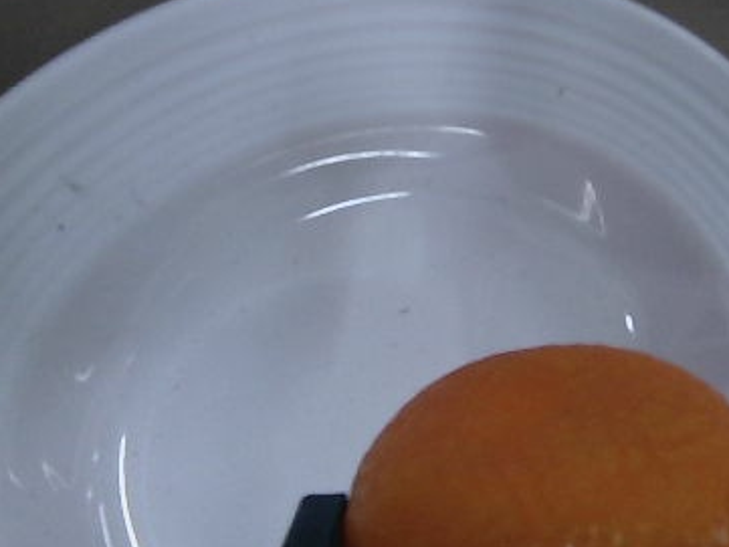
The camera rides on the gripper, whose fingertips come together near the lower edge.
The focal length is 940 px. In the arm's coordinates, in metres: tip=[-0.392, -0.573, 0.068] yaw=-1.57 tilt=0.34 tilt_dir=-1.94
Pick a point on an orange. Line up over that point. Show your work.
Orange: pixel (570, 513)
Spot straight below the gripper: (443, 377)
Gap right in the image ≈ -0.009 m, ignoring height (the point only appears right of the landing spot because of the viewpoint)
Gap up in the image ≈ 0.022 m, ignoring height (the point only appears below the landing spot because of the viewpoint)
Image right, in the arm's axes = (cos(yaw), sin(yaw)) = (cos(-1.57), sin(-1.57)) = (0.001, -1.000)
Image up, in the arm's axes = (-sin(yaw), cos(yaw)) = (1.000, 0.001)
Move = gap right × image right + gap up × image up = -0.009 × (0.001, -1.000) + 0.022 × (1.000, 0.001) = (0.022, 0.009) m
Target = tip + move = (-0.392, -0.573) + (0.022, 0.009) = (-0.370, -0.564) m
Distance to move = √(0.022² + 0.009²) = 0.024 m
Already lined up (within 0.02 m)? 0.024 ≥ 0.02, so no
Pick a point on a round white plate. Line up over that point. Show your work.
Round white plate: pixel (136, 321)
Spot straight below the gripper: (443, 377)
Gap right in the image ≈ -0.066 m
Gap up in the image ≈ 0.031 m
Image right, in the arm's axes = (cos(yaw), sin(yaw)) = (cos(-1.57), sin(-1.57)) = (0.001, -1.000)
Image up, in the arm's axes = (-sin(yaw), cos(yaw)) = (1.000, 0.001)
Move = gap right × image right + gap up × image up = -0.066 × (0.001, -1.000) + 0.031 × (1.000, 0.001) = (0.031, 0.066) m
Target = tip + move = (-0.392, -0.573) + (0.031, 0.066) = (-0.361, -0.507) m
Distance to move = √(0.031² + 0.066²) = 0.073 m
Already lined up (within 0.02 m)? 0.073 ≥ 0.02, so no
